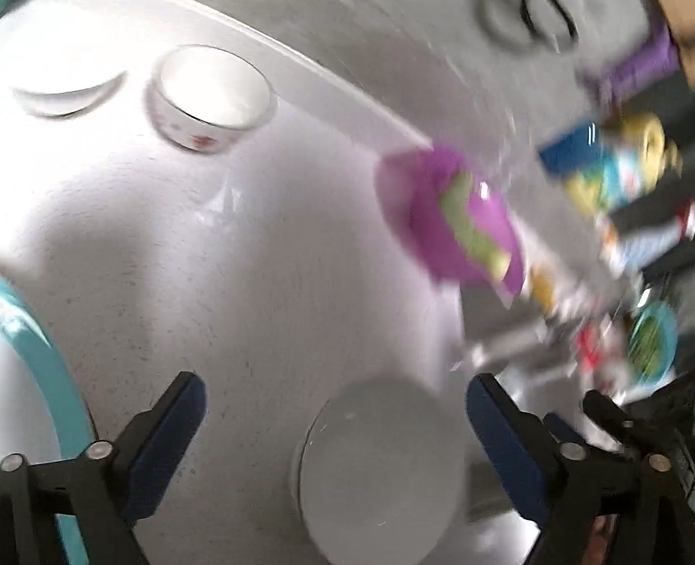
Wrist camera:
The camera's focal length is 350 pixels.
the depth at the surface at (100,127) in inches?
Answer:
approximately 8.5 in
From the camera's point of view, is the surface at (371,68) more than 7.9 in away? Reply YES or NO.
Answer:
YES
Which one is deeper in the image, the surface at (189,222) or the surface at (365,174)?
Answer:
the surface at (365,174)
